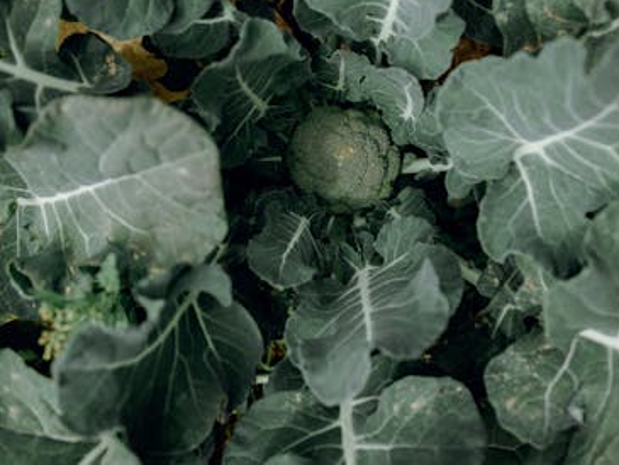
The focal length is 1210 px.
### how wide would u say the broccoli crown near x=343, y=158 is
0.116m

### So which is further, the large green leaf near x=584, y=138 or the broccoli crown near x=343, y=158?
the broccoli crown

